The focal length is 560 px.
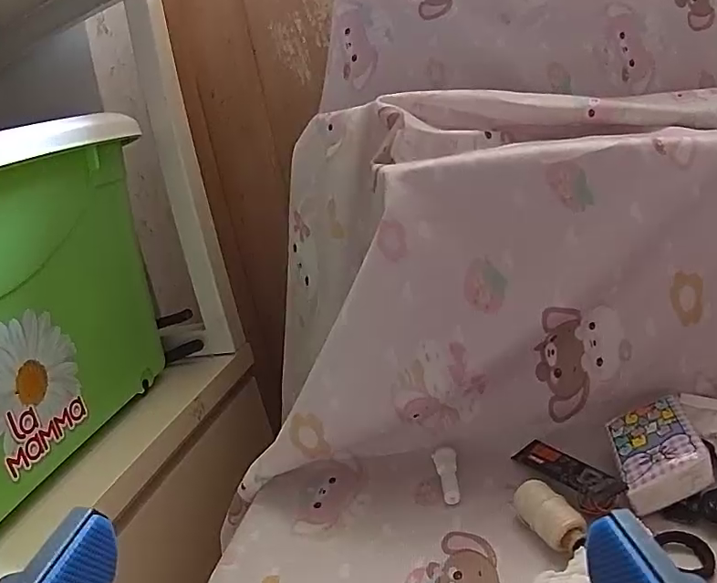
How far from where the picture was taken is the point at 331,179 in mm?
452

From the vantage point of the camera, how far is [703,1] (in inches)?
16.30

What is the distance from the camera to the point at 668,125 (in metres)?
0.37

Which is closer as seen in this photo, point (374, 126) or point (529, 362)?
point (529, 362)

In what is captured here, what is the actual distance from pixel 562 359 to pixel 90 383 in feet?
1.26

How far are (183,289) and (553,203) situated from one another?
0.44 metres

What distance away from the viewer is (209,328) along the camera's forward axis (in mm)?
592

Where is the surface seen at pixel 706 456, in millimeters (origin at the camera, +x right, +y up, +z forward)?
(190, -84, 252)

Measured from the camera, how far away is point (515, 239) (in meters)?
0.33

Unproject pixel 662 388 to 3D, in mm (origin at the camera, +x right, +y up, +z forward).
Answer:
(205, -60, 334)

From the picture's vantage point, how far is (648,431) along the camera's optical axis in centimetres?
29.6

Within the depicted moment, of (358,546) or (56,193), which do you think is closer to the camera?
(358,546)

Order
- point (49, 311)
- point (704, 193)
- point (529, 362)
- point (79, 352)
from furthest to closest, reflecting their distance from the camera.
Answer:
point (79, 352) > point (49, 311) > point (529, 362) > point (704, 193)

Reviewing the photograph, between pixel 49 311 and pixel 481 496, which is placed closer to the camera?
pixel 481 496

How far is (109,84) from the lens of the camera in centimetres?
57.5

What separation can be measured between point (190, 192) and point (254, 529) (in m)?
0.34

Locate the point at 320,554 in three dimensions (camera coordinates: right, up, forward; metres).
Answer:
(-0.022, -0.154, 0.305)

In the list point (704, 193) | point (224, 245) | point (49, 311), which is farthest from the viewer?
point (224, 245)

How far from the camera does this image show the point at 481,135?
40.9cm

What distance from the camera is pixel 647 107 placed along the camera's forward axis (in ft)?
1.24

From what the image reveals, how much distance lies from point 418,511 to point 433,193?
197mm

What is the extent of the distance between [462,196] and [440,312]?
73 mm

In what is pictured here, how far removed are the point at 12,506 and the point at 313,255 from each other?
32.1 cm
